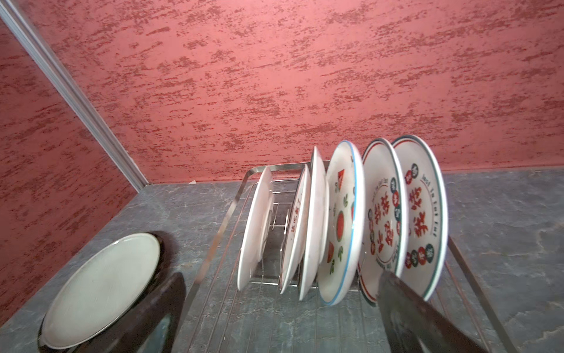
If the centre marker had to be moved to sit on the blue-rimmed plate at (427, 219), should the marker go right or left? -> Right.
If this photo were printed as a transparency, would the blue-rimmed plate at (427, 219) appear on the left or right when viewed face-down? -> Left.
